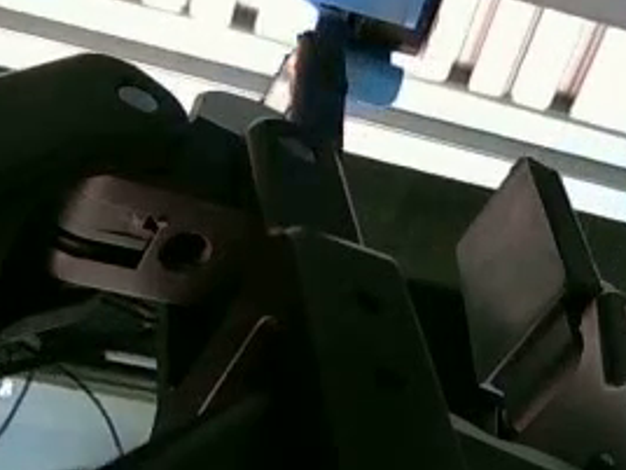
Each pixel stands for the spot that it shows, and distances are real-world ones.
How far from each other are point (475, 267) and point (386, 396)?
71mm

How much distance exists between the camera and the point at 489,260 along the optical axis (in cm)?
14.3

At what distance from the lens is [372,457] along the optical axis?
2.86 inches

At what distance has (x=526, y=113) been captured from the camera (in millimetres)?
337

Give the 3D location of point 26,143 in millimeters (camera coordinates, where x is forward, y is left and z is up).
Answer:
(93, 28, 9)

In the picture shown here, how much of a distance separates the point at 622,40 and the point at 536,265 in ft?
0.712

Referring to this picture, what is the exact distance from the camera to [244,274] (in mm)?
108

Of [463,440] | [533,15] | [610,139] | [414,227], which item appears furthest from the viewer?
[414,227]

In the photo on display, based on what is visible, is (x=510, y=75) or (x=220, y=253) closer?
(x=220, y=253)

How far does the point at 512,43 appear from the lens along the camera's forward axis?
12.74 inches

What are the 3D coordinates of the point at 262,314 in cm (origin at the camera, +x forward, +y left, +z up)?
(9.2, 0.5, -0.8)

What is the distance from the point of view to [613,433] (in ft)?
0.321

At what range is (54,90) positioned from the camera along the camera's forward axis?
0.333 ft

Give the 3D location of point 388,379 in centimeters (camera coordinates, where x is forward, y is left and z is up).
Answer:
(8.1, -0.7, -1.3)

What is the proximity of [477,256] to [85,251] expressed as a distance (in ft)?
0.222

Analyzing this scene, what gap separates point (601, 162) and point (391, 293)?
28.2 centimetres

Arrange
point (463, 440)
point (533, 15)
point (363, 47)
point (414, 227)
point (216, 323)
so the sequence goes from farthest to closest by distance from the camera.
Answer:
point (414, 227) → point (533, 15) → point (363, 47) → point (216, 323) → point (463, 440)

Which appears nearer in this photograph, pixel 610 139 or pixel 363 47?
pixel 363 47

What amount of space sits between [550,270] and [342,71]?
4.3 centimetres

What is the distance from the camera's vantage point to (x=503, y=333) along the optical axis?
0.426 ft

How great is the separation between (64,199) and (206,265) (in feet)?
0.058

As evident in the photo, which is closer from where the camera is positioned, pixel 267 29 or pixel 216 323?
pixel 216 323

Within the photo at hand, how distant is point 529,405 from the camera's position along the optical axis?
121 mm
